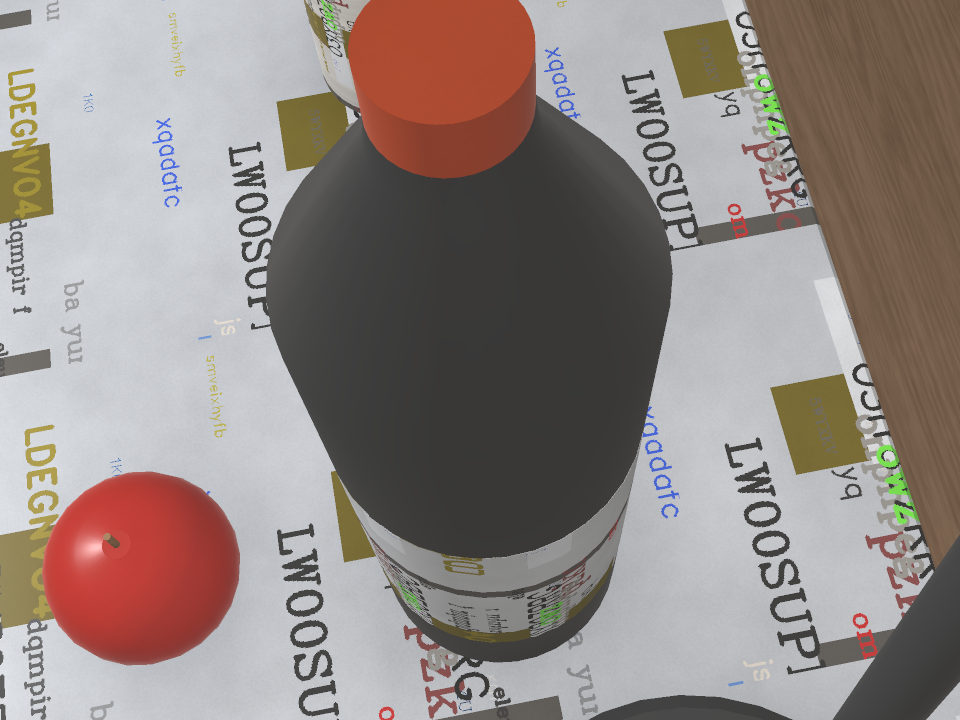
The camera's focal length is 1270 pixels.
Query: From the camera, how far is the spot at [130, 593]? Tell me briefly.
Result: Roughly 42.7 cm.
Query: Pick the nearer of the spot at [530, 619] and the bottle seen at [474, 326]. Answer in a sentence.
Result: That would be the bottle seen at [474, 326].
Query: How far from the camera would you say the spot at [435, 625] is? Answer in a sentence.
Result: It's about 43.6 cm away.
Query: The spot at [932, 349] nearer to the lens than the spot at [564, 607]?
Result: No.
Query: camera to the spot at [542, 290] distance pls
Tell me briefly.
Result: 23.6 cm from the camera.
